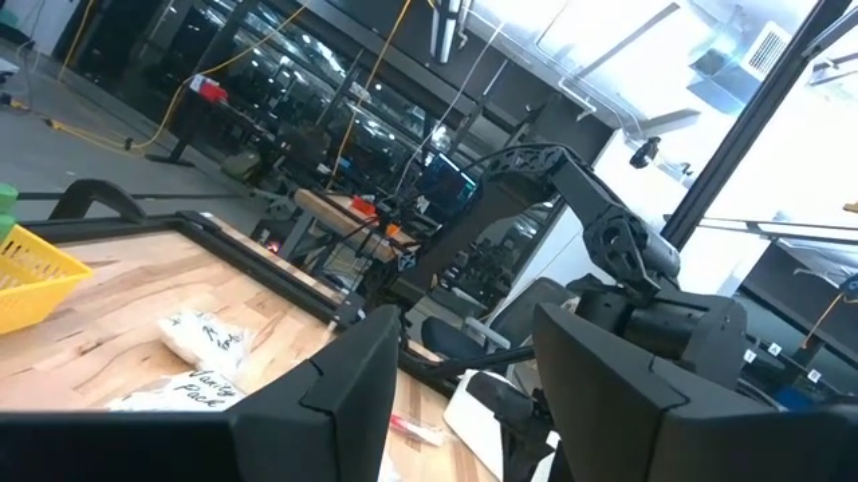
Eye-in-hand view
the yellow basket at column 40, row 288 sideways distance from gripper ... Left: 31 centimeters.
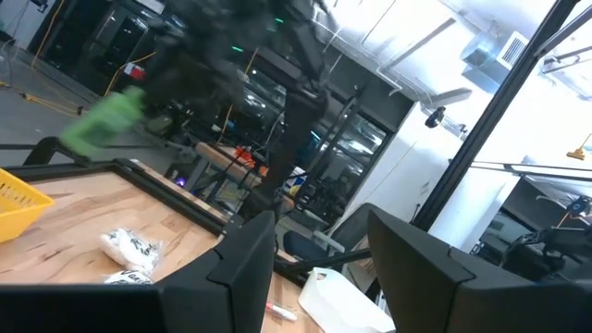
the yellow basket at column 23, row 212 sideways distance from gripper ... Left: 32 centimeters.
